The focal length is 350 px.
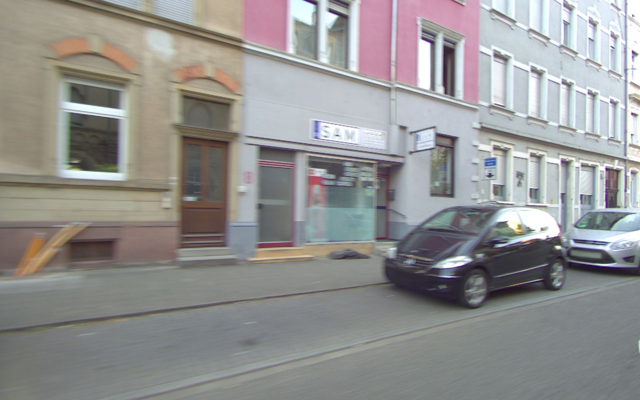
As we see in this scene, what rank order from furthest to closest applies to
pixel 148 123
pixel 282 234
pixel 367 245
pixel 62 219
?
pixel 367 245 → pixel 282 234 → pixel 148 123 → pixel 62 219

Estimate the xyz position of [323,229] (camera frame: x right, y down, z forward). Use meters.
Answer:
(0.09, 0.80, 9.71)

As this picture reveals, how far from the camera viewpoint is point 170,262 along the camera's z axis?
24.4 ft

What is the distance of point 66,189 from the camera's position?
21.6 feet

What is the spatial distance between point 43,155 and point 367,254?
750cm

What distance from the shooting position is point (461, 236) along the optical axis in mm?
5638

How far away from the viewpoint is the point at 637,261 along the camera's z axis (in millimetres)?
8352

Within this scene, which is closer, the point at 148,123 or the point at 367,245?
the point at 148,123

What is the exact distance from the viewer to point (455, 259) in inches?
214

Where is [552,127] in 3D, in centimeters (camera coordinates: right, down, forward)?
(1074, -323, 1611)

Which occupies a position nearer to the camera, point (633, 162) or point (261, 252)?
point (261, 252)

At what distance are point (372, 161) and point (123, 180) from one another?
6.56 meters

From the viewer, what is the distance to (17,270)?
607 centimetres

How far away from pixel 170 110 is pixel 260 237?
352cm

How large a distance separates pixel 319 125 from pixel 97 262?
5.99 meters

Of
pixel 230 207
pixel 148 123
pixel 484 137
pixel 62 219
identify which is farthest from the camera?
pixel 484 137

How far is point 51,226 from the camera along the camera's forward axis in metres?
6.39

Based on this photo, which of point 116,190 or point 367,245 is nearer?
point 116,190

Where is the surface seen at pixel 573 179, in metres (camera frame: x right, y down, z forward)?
(12.48, -0.96, 17.13)

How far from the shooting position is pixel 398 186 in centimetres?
1114

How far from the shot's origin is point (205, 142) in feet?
26.8

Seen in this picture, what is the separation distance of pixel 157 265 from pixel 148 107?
320cm

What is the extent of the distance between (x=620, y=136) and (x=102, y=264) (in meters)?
25.7
